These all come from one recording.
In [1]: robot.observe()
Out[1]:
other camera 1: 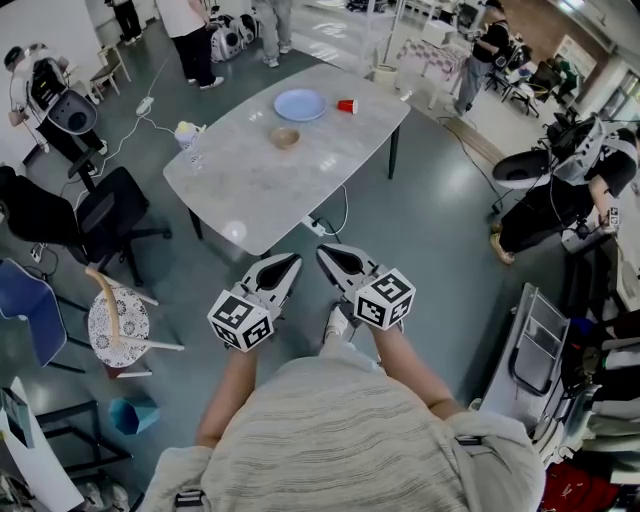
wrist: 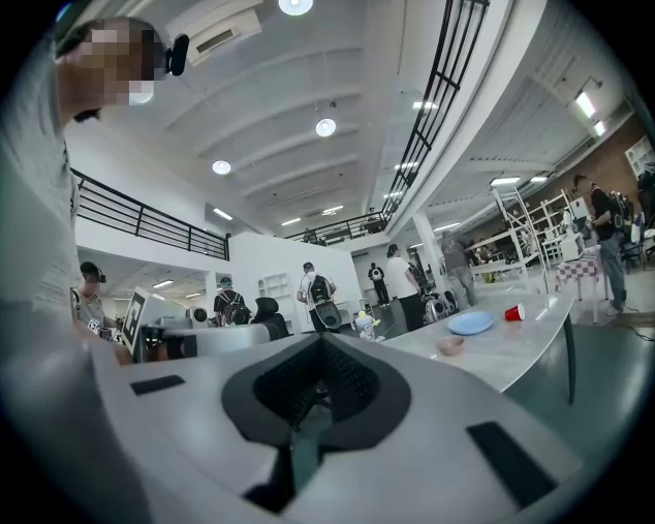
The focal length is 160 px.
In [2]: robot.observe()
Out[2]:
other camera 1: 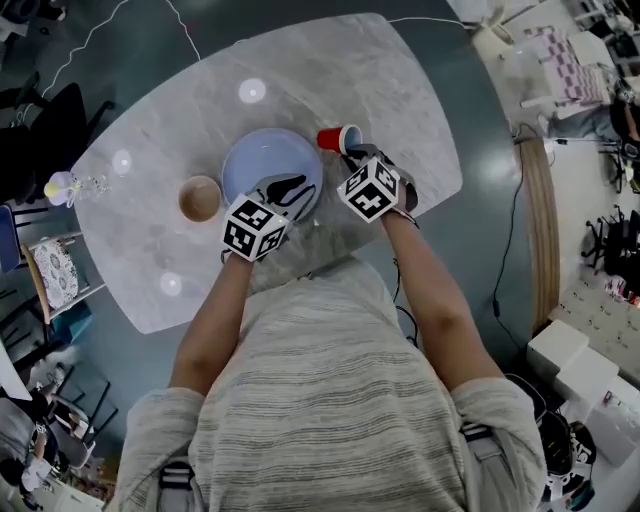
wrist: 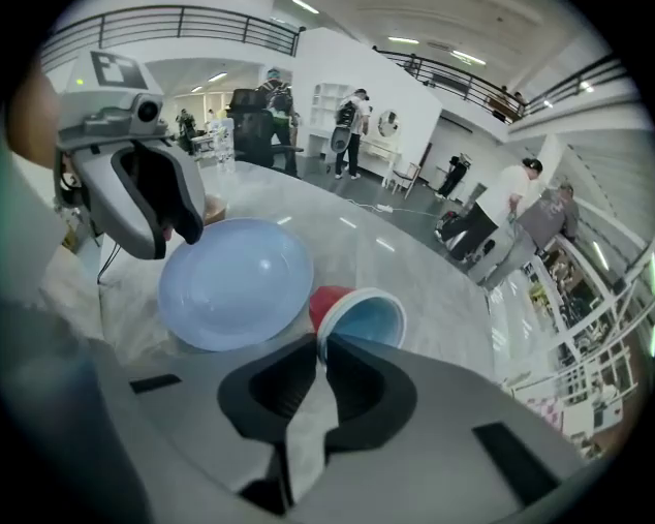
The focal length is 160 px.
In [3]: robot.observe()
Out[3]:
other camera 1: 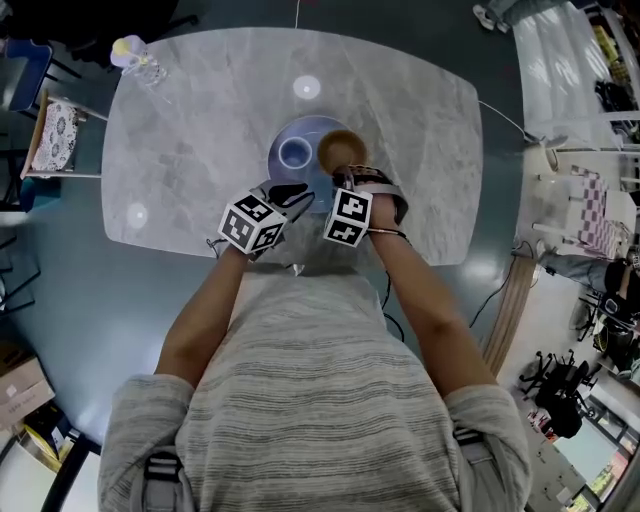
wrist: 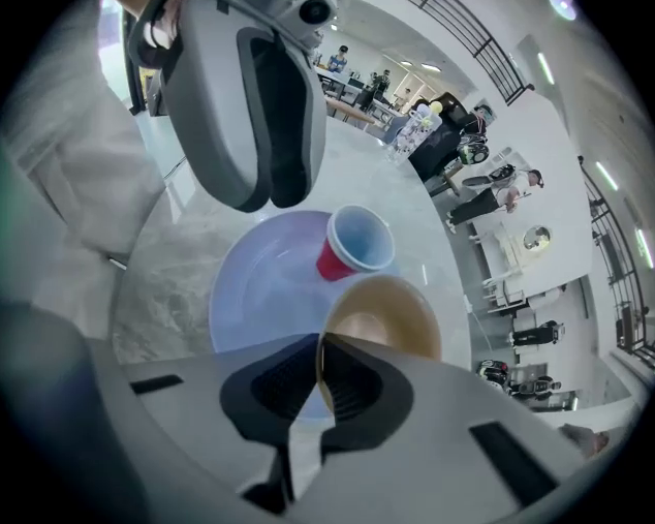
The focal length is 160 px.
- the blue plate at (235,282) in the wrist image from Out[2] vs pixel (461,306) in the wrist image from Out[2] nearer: blue plate at (235,282) in the wrist image from Out[2]
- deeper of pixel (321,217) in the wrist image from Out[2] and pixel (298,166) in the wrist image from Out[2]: pixel (298,166) in the wrist image from Out[2]
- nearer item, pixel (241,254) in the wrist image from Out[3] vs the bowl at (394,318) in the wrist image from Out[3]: bowl at (394,318) in the wrist image from Out[3]
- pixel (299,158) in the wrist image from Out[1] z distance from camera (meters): 4.95
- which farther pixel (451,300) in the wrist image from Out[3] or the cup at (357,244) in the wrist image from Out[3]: pixel (451,300) in the wrist image from Out[3]
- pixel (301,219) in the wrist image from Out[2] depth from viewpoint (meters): 0.39
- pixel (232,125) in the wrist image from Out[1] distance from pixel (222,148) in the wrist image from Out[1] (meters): 0.86
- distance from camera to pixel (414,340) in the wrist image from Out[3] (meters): 0.12
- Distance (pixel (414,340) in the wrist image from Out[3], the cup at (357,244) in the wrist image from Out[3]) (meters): 0.12
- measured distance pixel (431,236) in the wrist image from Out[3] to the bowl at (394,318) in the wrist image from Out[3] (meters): 0.35
